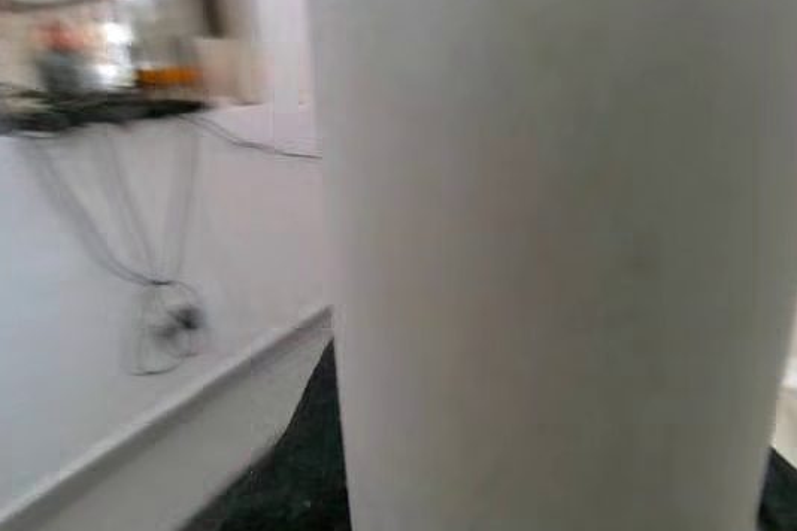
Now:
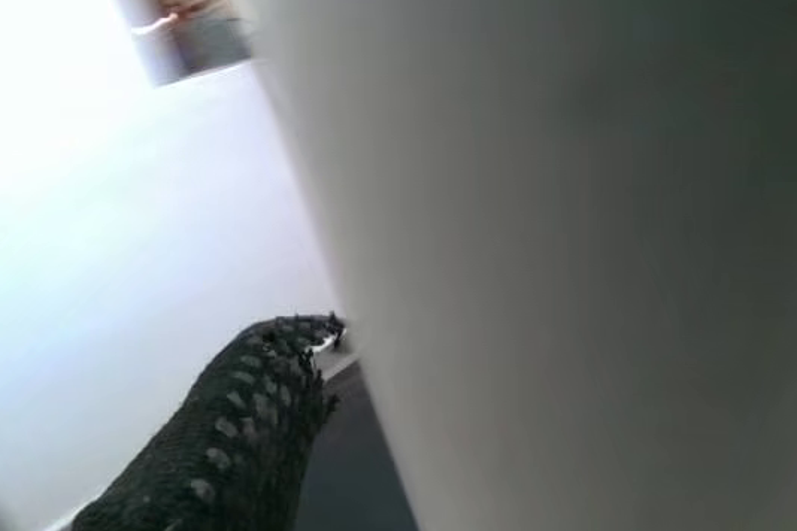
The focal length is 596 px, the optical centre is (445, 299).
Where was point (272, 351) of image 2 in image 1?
on the gripper
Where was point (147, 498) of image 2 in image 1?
on the gripper
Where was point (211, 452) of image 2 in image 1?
on the gripper
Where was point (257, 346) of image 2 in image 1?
on the gripper
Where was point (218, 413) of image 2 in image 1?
on the gripper
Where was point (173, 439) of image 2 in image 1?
on the gripper
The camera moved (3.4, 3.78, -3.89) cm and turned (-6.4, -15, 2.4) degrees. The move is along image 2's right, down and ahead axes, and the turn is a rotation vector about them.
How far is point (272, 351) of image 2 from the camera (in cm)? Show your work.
In image 1: it moves with the camera, so can't triangulate
Estimated depth ≈ 8.1 cm
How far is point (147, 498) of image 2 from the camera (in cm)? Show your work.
In image 1: it moves with the camera, so can't triangulate
Estimated depth ≈ 5.9 cm
